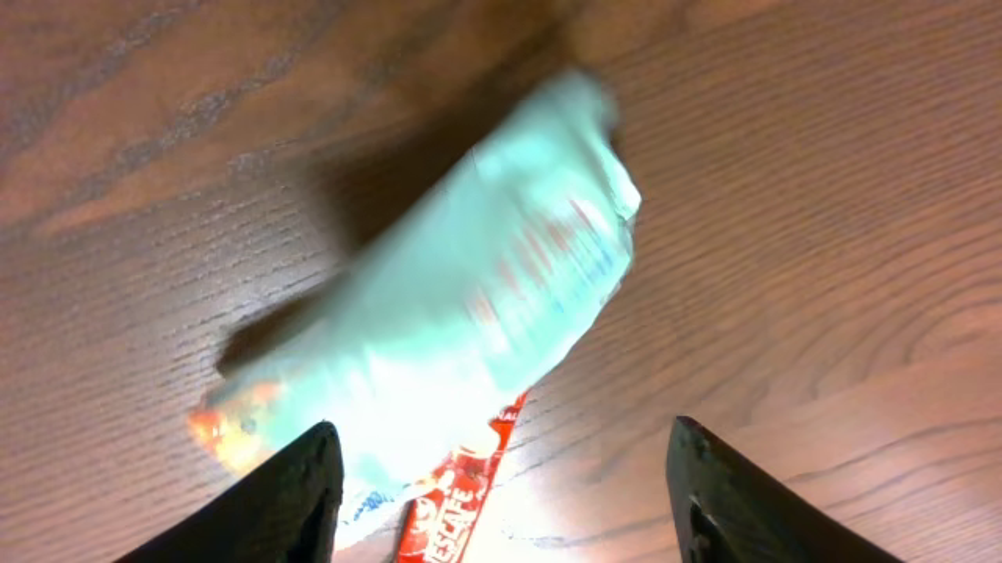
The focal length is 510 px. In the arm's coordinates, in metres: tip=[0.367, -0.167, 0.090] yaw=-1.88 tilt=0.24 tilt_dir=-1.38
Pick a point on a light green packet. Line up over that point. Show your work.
Light green packet: pixel (467, 302)
Going straight down, the gripper lands at: (451, 323)
Gap right in the picture ≈ 0.005 m
Gap up in the picture ≈ 0.006 m
Picture right, in the arm's axes = (cos(yaw), sin(yaw)) = (cos(-1.88), sin(-1.88)) = (-0.304, -0.953)
Picture up, in the arm's axes = (-sin(yaw), cos(yaw)) = (0.953, -0.304)
Move = gap right × picture right + gap up × picture up = 0.005 × (-0.304, -0.953) + 0.006 × (0.953, -0.304) = (0.004, -0.007) m
New position = tip + move = (0.367, -0.167) + (0.004, -0.007) = (0.371, -0.174) m
Length of the move = √(0.004² + (-0.007)²) = 0.008 m
Lined up already (within 0.02 m)? 0.008 < 0.02, so yes
